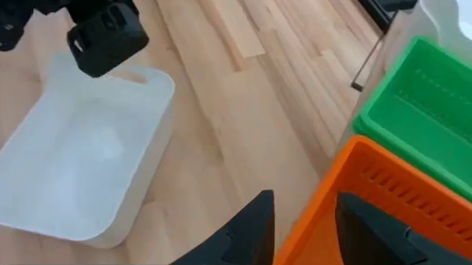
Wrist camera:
[request] Forward gap along the approach axis between gripper tips and the orange basket at column 375, row 168?
[reply] Approx. 8.3 centimeters
[request] Let me know the depth of the green basket at column 443, row 116.
[reply] Approx. 27.6 centimeters
[request] How far is the white basket at column 66, row 176 from where the picture was taken?
[reply] Approx. 35.3 centimeters
[request] For alignment with the green basket at column 443, row 116, what lateral step should the arm take?
[reply] 13.7 centimeters right
